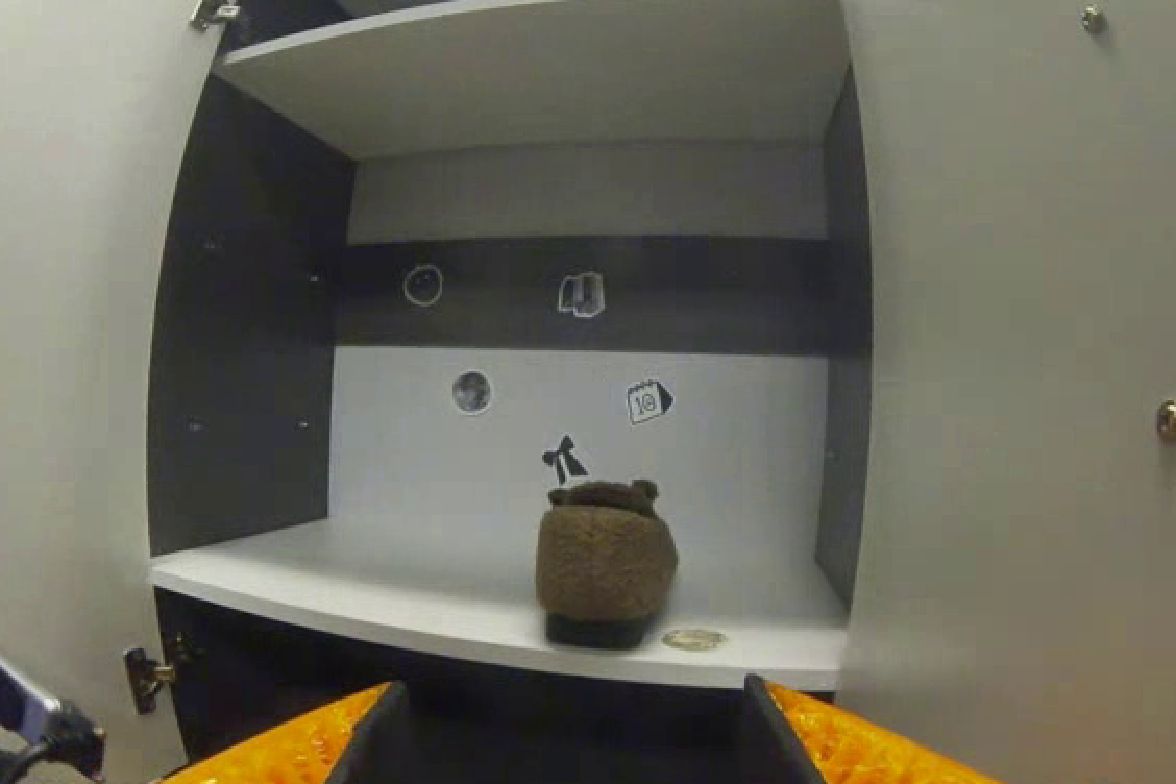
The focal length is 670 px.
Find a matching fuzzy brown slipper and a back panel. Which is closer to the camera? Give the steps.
Matching fuzzy brown slipper: pixel (605, 566), depth ≈ 35.7 cm
Back panel: pixel (576, 409), depth ≈ 66.1 cm
Compare the depths: 35.7 < 66.1
Answer: matching fuzzy brown slipper
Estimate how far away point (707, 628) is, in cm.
39.9
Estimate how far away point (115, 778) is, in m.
0.348
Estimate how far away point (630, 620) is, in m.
0.367
